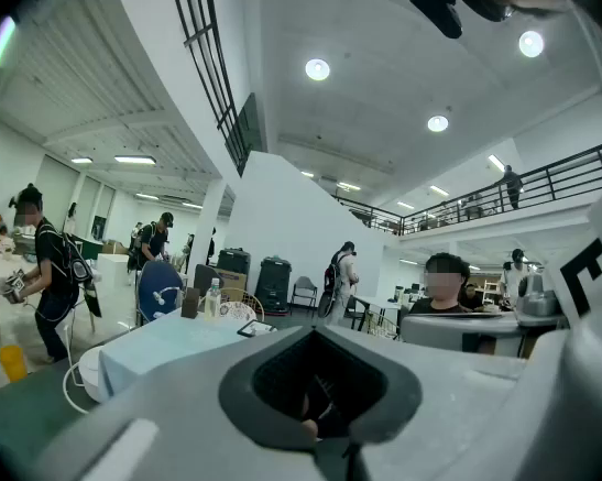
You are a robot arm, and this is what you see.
**Question:** What depth does the camera see the point at column 298, row 299 at? Give it in feet.
**Answer:** 11.7 feet

**Question:** Measured from the camera, is the table at column 167, row 341 farther than the point at column 382, row 148?
**Answer:** No

**Question:** The point at column 208, row 327 nearer to the lens than the point at column 457, row 160?
**Answer:** Yes

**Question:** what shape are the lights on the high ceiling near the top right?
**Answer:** round, like discs

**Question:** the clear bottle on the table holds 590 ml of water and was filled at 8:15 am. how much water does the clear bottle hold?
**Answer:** the clear bottle holds 590 ml of water.

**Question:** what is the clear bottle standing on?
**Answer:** the clear bottle is standing on the table with the light blue covering.

**Question:** Quick one: depth of the point at column 440, row 177? Give it in feet.
**Answer:** 16.0 feet

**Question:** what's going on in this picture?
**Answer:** it's a wide-angle view of a big white indoor workspace where several people are standing or working around tables, with an upper level behind a dark railing.

